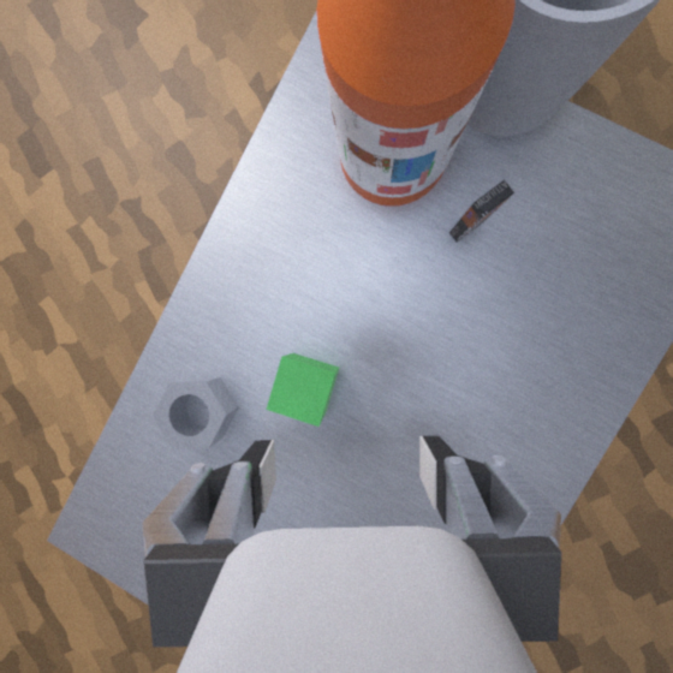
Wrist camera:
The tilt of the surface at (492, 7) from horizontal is 56 deg.
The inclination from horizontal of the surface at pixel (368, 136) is 90 deg.
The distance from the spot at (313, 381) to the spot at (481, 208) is 11.6 centimetres.
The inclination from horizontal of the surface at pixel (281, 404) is 0 deg.
